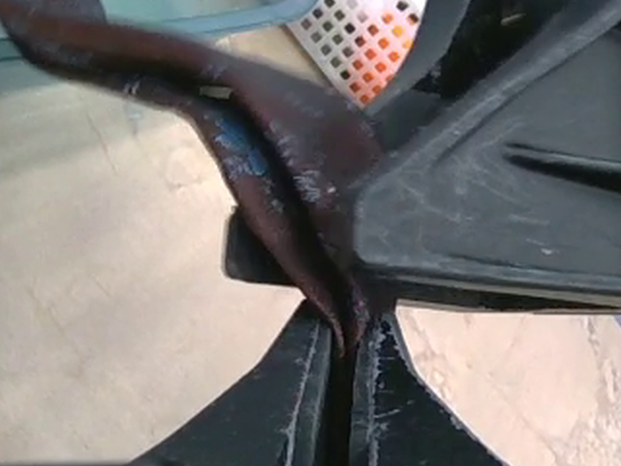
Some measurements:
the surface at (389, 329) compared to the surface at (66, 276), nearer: surface at (389, 329)
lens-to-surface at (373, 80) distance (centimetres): 49.6
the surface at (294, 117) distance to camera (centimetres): 13.8
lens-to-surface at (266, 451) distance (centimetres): 8.0
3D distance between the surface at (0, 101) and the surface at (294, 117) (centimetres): 23.8
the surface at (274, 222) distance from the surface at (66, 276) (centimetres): 20.6
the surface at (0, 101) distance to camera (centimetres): 33.5
